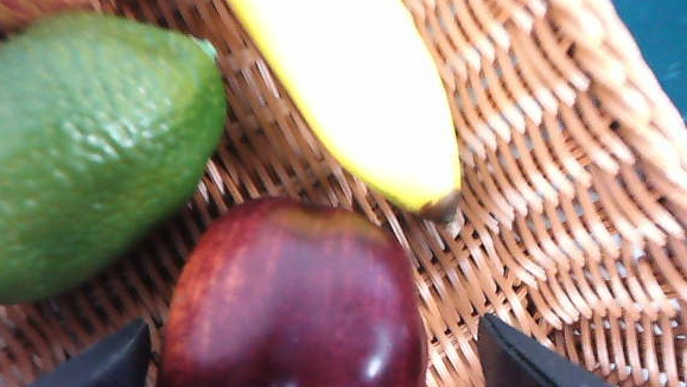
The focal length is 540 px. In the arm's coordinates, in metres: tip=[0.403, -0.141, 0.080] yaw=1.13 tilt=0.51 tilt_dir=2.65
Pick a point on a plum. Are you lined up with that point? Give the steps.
Plum: at (296, 338)
Going straight down, the gripper lands at: (320, 332)
Offset right in the picture: about -0.004 m
Offset up in the picture: about 0.000 m
Picture right, in the arm's axes = (cos(yaw), sin(yaw)) = (cos(1.13), sin(1.13)) = (0.427, 0.904)
Picture up, in the arm's axes = (-sin(yaw), cos(yaw)) = (-0.904, 0.427)
Move = offset right * picture right + offset up * picture up = -0.004 * (0.427, 0.904) + 0.000 * (-0.904, 0.427) = (-0.002, -0.004) m
New position = tip + move = (0.403, -0.141) + (-0.002, -0.004) = (0.401, -0.145) m
Distance to move = sqrt((-0.002)^2 + (-0.004)^2) = 0.004 m
Lined up (within 0.02 m)? 0.004 < 0.02, so yes
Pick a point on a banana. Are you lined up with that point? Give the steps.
Banana: at (331, 59)
Going straight down, the gripper lands at: (320, 332)
Offset right in the picture: about 0.003 m
Offset up in the picture: about 0.066 m
Picture right, in the arm's axes = (cos(yaw), sin(yaw)) = (cos(1.13), sin(1.13)) = (0.427, 0.904)
Picture up, in the arm's axes = (-sin(yaw), cos(yaw)) = (-0.904, 0.427)
Move = offset right * picture right + offset up * picture up = 0.003 * (0.427, 0.904) + 0.066 * (-0.904, 0.427) = (-0.058, 0.031) m
New position = tip + move = (0.403, -0.141) + (-0.058, 0.031) = (0.345, -0.110) m
Distance to move = sqrt((-0.058)^2 + 0.031^2) = 0.066 m
Lined up (within 0.02 m)? 0.066 >= 0.02, so no
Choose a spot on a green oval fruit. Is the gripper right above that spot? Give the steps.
Green oval fruit: at (58, 154)
Going straight down, the gripper lands at: (320, 332)
Offset right in the picture: about -0.055 m
Offset up in the picture: about 0.038 m
Picture right, in the arm's axes = (cos(yaw), sin(yaw)) = (cos(1.13), sin(1.13)) = (0.427, 0.904)
Picture up, in the arm's axes = (-sin(yaw), cos(yaw)) = (-0.904, 0.427)
Move = offset right * picture right + offset up * picture up = -0.055 * (0.427, 0.904) + 0.038 * (-0.904, 0.427) = (-0.058, -0.033) m
New position = tip + move = (0.403, -0.141) + (-0.058, -0.033) = (0.345, -0.174) m
Distance to move = sqrt((-0.058)^2 + (-0.033)^2) = 0.067 m
Lined up (within 0.02 m)? 0.067 >= 0.02, so no
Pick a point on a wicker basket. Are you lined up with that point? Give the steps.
Wicker basket: at (568, 190)
Going straight down, the gripper lands at: (320, 332)
Offset right in the picture: about 0.066 m
Offset up in the picture: about 0.034 m
Picture right, in the arm's axes = (cos(yaw), sin(yaw)) = (cos(1.13), sin(1.13)) = (0.427, 0.904)
Picture up, in the arm's axes = (-sin(yaw), cos(yaw)) = (-0.904, 0.427)
Move = offset right * picture right + offset up * picture up = 0.066 * (0.427, 0.904) + 0.034 * (-0.904, 0.427) = (-0.003, 0.074) m
New position = tip + move = (0.403, -0.141) + (-0.003, 0.074) = (0.400, -0.067) m
Distance to move = sqrt((-0.003)^2 + 0.074^2) = 0.074 m
Lined up (within 0.02 m)? 0.074 >= 0.02, so no
